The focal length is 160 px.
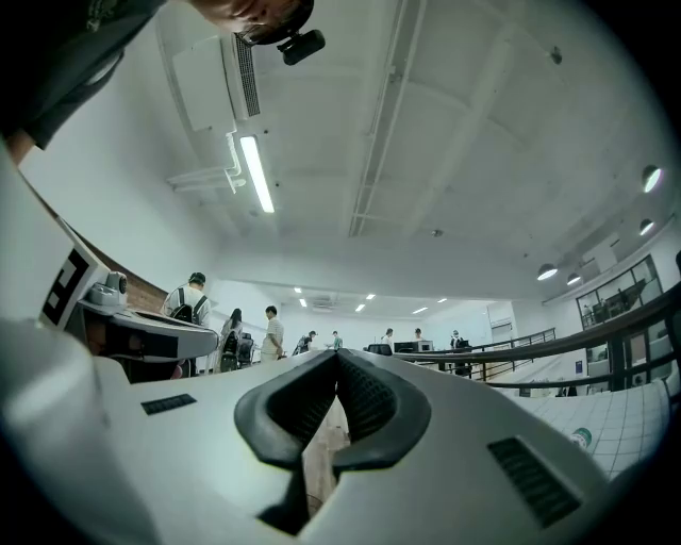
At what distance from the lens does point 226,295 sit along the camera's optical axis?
3.544 m

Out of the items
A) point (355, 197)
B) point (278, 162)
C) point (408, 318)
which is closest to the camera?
point (278, 162)

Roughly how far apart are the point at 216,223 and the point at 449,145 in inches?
182.67

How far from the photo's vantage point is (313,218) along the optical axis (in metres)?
3.279

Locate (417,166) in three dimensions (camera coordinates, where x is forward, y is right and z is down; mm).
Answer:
(2239, 1338, -1714)

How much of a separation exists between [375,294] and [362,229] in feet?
4.876

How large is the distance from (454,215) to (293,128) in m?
3.408

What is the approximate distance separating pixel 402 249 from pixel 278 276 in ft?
9.268

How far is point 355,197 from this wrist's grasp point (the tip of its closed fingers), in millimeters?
2921

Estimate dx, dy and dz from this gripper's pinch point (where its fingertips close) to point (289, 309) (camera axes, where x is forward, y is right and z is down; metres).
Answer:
(5.395, -1.661, 1.347)

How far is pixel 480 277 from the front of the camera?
3424 mm

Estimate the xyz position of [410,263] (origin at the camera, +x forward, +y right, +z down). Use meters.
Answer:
(3.473, 1.667, -0.145)

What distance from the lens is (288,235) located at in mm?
3570

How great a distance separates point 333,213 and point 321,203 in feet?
1.043

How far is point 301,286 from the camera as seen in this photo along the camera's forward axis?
3181mm

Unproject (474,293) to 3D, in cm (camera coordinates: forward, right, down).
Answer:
(332.1, 345.7, 59.2)

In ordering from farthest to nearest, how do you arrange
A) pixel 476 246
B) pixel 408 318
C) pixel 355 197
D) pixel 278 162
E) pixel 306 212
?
pixel 408 318
pixel 476 246
pixel 306 212
pixel 355 197
pixel 278 162

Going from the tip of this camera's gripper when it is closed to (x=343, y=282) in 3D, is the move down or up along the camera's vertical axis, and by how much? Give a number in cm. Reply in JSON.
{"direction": "down", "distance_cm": 20.6}

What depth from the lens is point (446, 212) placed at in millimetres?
2886

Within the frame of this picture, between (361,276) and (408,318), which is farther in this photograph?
(408,318)

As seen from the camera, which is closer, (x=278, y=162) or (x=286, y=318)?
(x=278, y=162)

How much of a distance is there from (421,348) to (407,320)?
206.5 cm

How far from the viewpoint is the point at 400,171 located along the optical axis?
93.54 inches

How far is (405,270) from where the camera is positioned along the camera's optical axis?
3418 millimetres

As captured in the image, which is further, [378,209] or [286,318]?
[286,318]

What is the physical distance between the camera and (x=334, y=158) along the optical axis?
2142 mm

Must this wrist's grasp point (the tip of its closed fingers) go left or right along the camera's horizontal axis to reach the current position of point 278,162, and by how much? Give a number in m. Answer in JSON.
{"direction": "left", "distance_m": 0.918}
